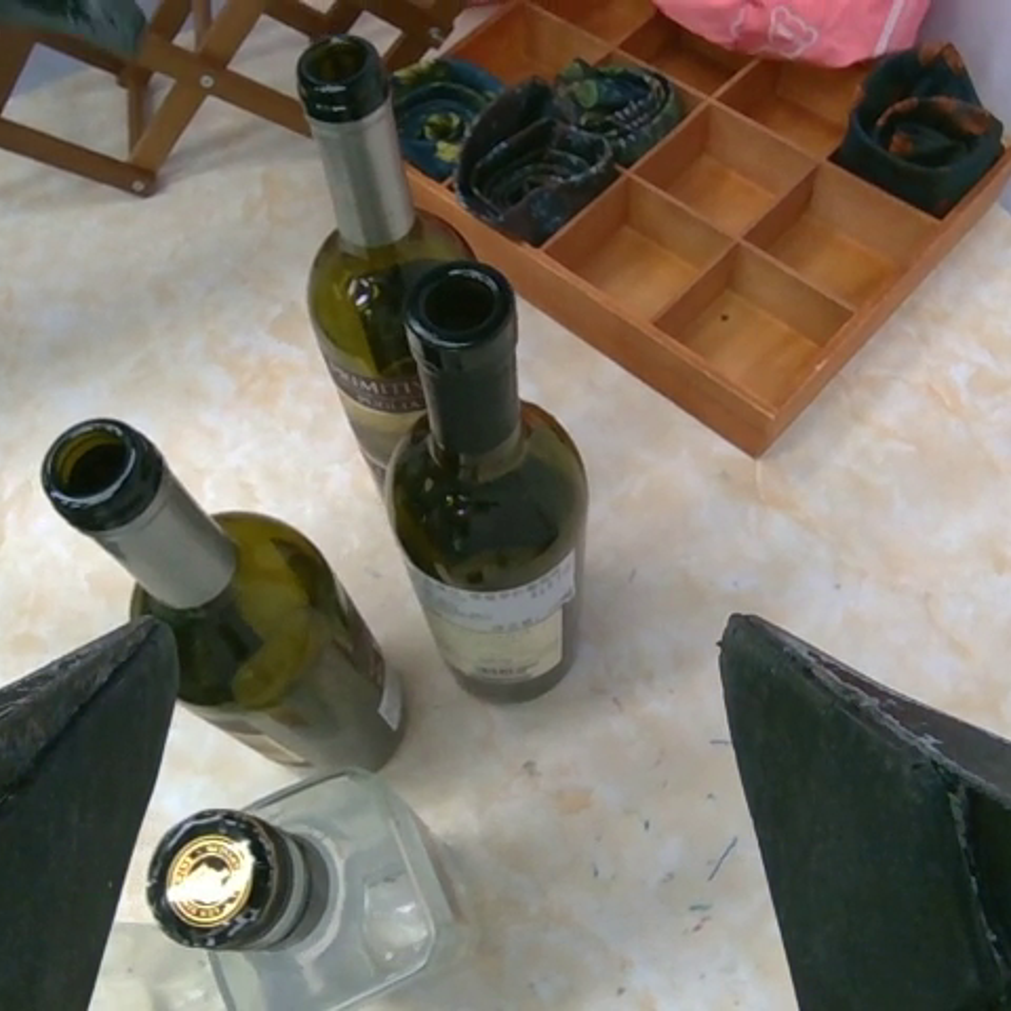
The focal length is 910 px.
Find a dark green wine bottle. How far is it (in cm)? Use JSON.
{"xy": [487, 489], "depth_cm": 30.4}
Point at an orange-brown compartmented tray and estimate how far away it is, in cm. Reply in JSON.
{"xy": [736, 264], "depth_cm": 55.5}
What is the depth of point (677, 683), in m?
0.480
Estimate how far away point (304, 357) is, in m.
0.591
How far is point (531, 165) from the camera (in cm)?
58.1
